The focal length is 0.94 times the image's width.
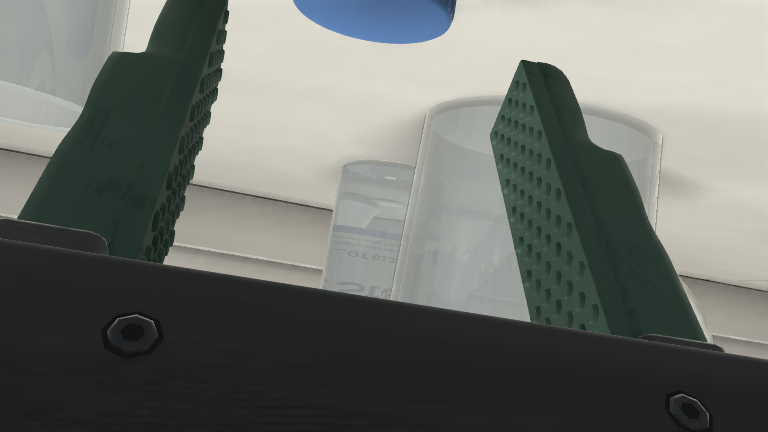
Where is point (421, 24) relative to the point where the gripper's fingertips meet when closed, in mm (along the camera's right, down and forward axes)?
(12, -15, 20)

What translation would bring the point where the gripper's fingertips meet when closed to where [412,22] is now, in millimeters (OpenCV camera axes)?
(10, -15, 20)

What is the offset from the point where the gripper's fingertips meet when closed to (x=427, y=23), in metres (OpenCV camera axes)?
(0.013, -0.015, 0.019)

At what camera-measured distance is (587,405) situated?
65 millimetres

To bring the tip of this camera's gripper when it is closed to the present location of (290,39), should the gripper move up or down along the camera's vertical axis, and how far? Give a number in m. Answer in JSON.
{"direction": "up", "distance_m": 0.029}

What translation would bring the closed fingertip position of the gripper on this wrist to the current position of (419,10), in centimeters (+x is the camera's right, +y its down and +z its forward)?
(1.1, -1.6, 1.2)

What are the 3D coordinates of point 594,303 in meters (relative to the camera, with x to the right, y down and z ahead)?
(0.029, 0.012, 0.099)

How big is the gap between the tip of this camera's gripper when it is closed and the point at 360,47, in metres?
0.09

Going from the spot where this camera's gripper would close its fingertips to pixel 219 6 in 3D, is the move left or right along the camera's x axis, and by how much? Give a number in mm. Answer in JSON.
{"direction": "left", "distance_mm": 27}

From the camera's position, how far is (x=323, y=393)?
59mm

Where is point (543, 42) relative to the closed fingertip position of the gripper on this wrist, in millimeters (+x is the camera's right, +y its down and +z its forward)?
(50, -20, 61)

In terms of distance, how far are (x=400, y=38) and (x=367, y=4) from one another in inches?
0.77

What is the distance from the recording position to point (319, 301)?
67 millimetres

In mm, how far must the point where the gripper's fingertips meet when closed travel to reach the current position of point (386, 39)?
37

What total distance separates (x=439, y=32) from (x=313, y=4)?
31 mm

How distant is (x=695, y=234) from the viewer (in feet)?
1.69

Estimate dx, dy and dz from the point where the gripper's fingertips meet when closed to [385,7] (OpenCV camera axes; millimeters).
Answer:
(3, -17, 14)

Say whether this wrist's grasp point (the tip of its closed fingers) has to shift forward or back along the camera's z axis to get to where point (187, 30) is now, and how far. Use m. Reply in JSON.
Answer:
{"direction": "back", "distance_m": 0.027}

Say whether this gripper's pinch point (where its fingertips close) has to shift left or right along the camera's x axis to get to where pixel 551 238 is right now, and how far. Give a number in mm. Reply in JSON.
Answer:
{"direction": "right", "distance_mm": 30}

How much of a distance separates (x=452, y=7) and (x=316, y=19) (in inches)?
1.37
